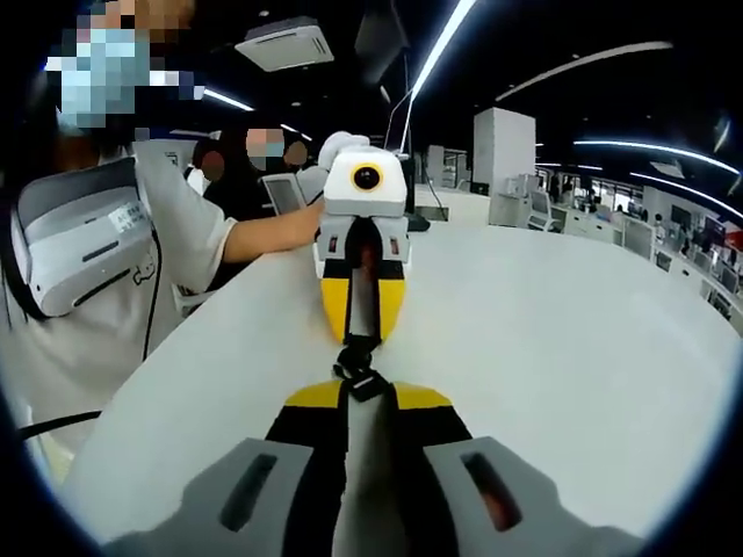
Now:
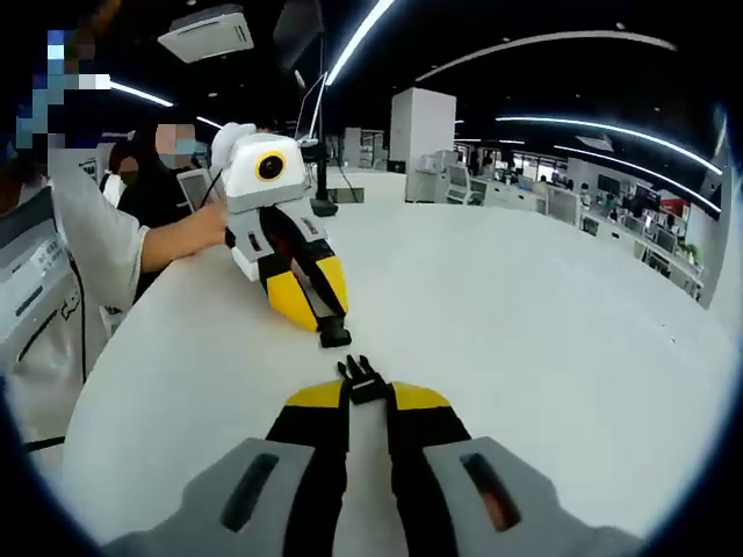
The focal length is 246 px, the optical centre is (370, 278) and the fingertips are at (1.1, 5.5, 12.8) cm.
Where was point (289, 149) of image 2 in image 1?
[387, 161]
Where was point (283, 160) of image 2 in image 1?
[380, 172]
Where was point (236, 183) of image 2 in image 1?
[331, 188]
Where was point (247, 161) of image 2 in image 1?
[344, 169]
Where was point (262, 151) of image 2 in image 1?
[359, 161]
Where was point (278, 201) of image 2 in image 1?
[375, 213]
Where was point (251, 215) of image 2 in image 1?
[344, 220]
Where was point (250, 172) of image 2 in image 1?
[345, 179]
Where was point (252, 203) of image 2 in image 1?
[346, 209]
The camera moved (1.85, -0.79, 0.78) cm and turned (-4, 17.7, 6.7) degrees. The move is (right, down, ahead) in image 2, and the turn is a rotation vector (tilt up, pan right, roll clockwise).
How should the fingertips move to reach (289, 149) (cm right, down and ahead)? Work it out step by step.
In image 1: (387, 161)
Lens distortion: too large to triangulate
Estimated depth ~ 18.3 cm
Right of the camera ~ -7.0 cm
Down from the camera ~ -11.2 cm
From the fingertips = (right, down, depth) - fingertips = (-7.0, -11.2, 18.3) - (1.1, 5.5, 12.8) = (-8.1, -16.7, 5.5) cm
Would the fingertips close on that exact spot? no
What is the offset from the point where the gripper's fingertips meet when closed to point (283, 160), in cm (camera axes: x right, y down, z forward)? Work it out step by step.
In image 1: (380, 172)
Lens distortion: too large to triangulate
Estimated depth ~ 18.6 cm
Right of the camera ~ -7.5 cm
Down from the camera ~ -10.2 cm
From the fingertips = (right, down, depth) - fingertips = (-7.5, -10.2, 18.6) - (1.1, 5.5, 12.8) = (-8.6, -15.7, 5.8) cm
Would the fingertips close on that exact spot? no
